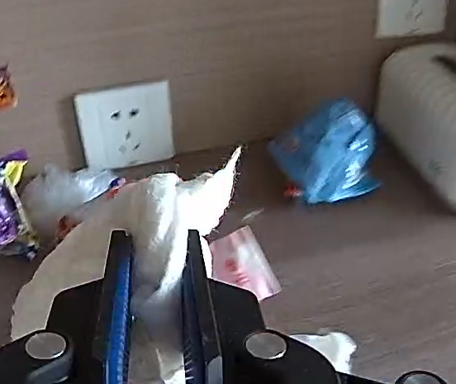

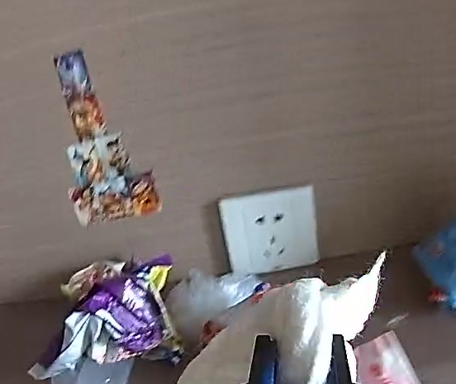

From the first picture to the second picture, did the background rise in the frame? No.
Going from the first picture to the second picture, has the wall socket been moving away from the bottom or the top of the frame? The top.
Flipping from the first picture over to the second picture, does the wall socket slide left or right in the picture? Right.
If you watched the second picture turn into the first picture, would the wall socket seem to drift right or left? Left.
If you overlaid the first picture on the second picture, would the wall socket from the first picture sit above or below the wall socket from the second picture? Above.
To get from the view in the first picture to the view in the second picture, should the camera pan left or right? Left.
